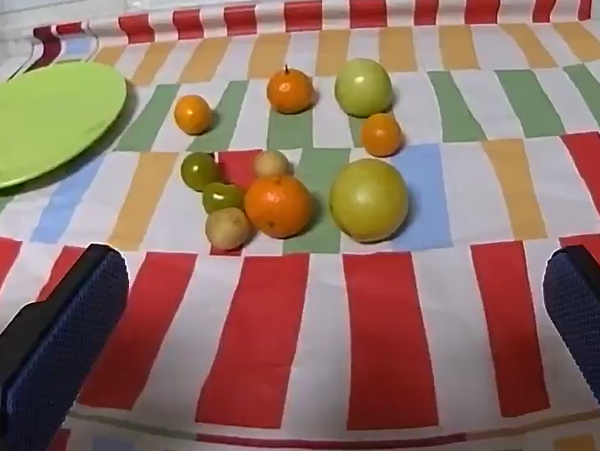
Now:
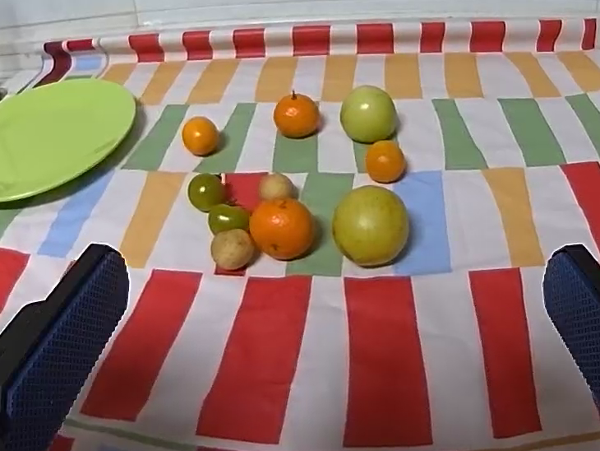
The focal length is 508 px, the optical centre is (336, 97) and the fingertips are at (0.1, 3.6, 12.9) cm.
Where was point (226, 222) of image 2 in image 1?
[220, 201]
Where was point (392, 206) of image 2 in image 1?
[390, 179]
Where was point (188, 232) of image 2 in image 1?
[182, 212]
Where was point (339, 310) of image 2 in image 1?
[339, 288]
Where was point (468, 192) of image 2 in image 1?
[466, 164]
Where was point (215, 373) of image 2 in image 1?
[213, 357]
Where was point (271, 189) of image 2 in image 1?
[266, 166]
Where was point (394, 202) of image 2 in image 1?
[392, 176]
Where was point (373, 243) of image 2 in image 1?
[371, 218]
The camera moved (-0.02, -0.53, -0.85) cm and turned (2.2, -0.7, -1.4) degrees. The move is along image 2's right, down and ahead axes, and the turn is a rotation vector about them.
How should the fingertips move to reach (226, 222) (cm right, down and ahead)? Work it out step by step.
In image 1: (220, 201)
Lens distortion: small
With the camera's turn undone = (220, 201) rotated by (-2.2, 0.7, 1.4) degrees = (223, 218)
Shift in y = 218 - 222 = -4 px, too small to triangulate
Depth ≈ 33.0 cm
Right of the camera ≈ -7.4 cm
Down from the camera ≈ 8.5 cm
From the fingertips = (right, down, depth) - fingertips = (-7.4, 8.5, 33.0) - (0.1, 3.6, 12.9) = (-7.5, 4.9, 20.1) cm
Is that point where the fingertips would close? no
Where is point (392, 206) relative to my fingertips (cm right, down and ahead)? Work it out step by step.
In image 1: (390, 179)
Lens distortion: small
With the camera's turn undone = (390, 179) rotated by (-2.2, 0.7, 1.4) degrees = (394, 201)
Shift in y = 201 - 206 = -5 px, too small to triangulate
Depth ≈ 30.6 cm
Right of the camera ≈ 3.5 cm
Down from the camera ≈ 6.7 cm
From the fingertips = (right, down, depth) - fingertips = (3.5, 6.7, 30.6) - (0.1, 3.6, 12.9) = (3.4, 3.1, 17.7) cm
Is that point where the fingertips would close? no
